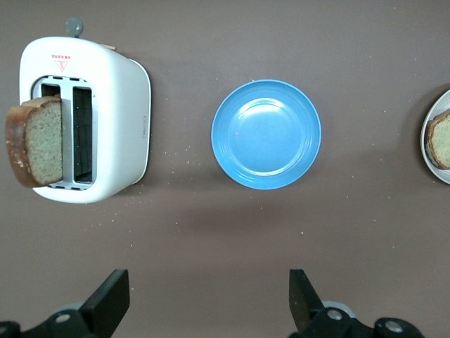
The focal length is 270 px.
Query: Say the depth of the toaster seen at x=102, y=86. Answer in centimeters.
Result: 34.9 cm
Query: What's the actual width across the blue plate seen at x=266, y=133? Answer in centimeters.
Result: 19.7 cm
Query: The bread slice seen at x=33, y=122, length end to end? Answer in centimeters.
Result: 10.2 cm
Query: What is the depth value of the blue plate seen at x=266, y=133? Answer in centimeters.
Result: 51.1 cm
